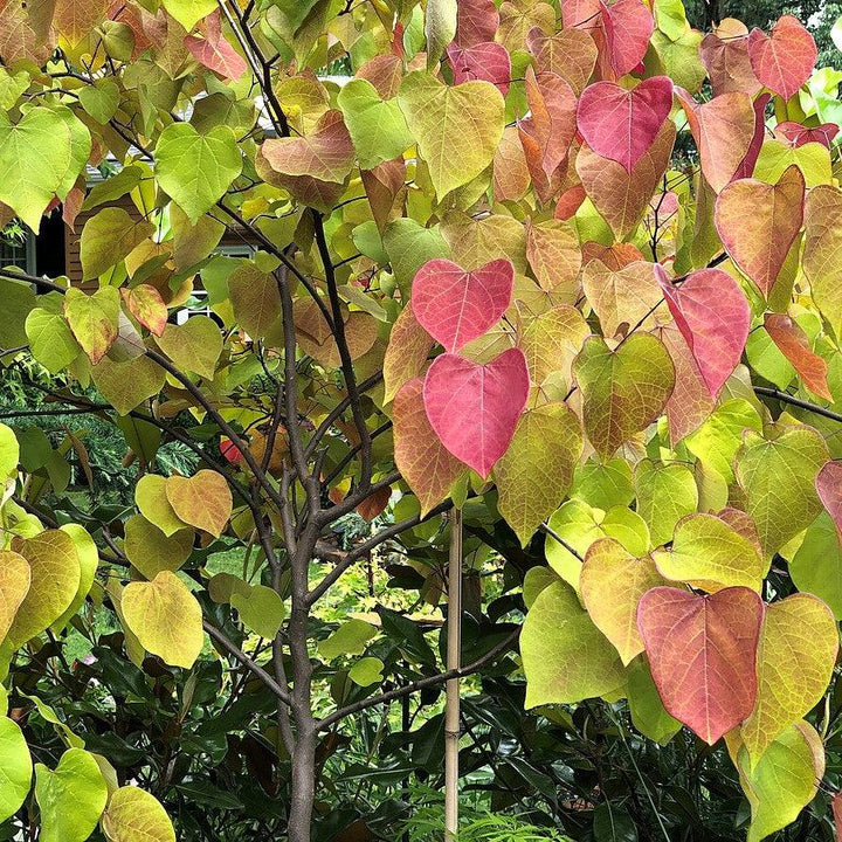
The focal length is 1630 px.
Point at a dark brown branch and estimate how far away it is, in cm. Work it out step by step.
Pixel: (421, 684)
Opposite edges: (316, 724), (519, 635)
Apparent span = √((519 - 316)² + (724 - 635)²) = 222 px
Real span ≈ 21.5 cm
Distance = focal length · real span / apparent span = 1630 · 21.5 / 222 = 157.9 cm
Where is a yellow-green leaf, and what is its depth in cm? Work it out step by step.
Pixel: (165, 619)
Opposite edges: (140, 582), (194, 662)
Apparent span = √((194 - 140)² + (662 - 582)²) = 97 px
Real span ≈ 8.3 cm
Distance = focal length · real span / apparent span = 1630 · 8.3 / 97 = 139.5 cm
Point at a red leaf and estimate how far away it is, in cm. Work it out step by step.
Pixel: (703, 654)
Opposite edges: (688, 591), (720, 736)
Apparent span = √((720 - 688)² + (736 - 591)²) = 148 px
Real span ≈ 10.2 cm
Distance = focal length · real span / apparent span = 1630 · 10.2 / 148 = 112.3 cm
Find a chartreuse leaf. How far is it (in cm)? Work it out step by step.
Pixel: (789, 668)
Opposite edges: (753, 767), (814, 597)
Apparent span = √((814 - 753)² + (767 - 597)²) = 181 px
Real span ≈ 12.8 cm
Distance = focal length · real span / apparent span = 1630 · 12.8 / 181 = 115.3 cm
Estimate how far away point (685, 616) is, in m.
1.131
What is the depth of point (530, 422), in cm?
122.7
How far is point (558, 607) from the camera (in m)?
1.252
